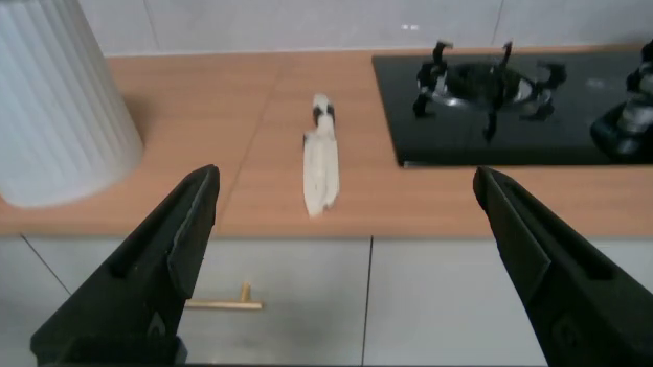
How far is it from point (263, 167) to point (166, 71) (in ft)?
1.213

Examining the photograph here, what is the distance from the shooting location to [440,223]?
335mm

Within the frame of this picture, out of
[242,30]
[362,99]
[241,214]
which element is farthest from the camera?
[242,30]

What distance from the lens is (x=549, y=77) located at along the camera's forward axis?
0.556 metres

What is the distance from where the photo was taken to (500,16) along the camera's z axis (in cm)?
78.2

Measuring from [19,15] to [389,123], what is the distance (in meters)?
0.390

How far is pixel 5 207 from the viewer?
372mm

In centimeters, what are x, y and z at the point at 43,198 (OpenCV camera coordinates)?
(-31.2, 1.6, 36.8)

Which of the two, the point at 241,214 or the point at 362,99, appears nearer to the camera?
the point at 241,214

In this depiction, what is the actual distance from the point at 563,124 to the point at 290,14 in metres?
0.602

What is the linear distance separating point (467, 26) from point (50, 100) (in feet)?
2.663

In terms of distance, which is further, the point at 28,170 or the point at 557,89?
the point at 557,89

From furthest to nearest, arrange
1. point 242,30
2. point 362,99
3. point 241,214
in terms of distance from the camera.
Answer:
point 242,30
point 362,99
point 241,214

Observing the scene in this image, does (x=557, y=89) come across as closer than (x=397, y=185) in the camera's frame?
No

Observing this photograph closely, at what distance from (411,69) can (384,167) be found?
28.2 centimetres

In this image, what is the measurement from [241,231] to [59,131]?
21.5 centimetres

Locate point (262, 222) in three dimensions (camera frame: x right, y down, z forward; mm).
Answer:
(-64, 38, 338)

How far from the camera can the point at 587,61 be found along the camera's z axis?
0.623 metres

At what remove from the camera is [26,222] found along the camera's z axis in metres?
0.361

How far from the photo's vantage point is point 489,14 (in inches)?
30.71

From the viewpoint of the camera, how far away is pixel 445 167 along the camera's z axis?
38.5 centimetres

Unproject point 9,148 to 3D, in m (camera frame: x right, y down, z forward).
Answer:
(-0.316, -0.034, 0.333)

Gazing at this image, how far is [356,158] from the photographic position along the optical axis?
39.9 cm
